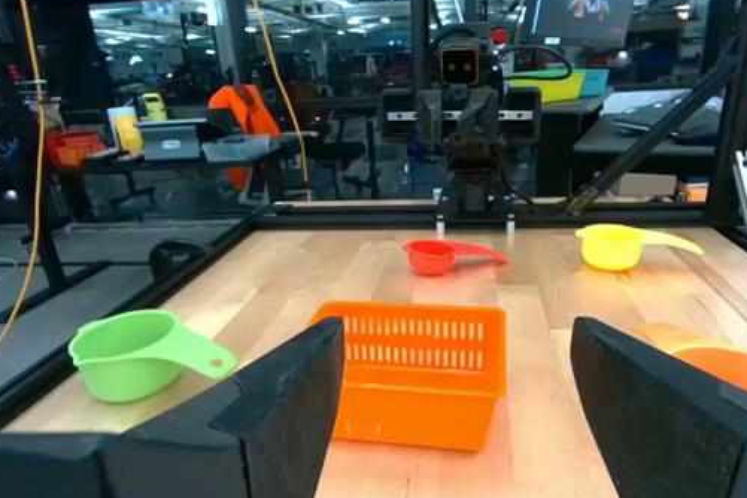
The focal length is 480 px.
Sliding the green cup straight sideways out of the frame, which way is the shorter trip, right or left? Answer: left
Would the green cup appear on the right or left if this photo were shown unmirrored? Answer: left
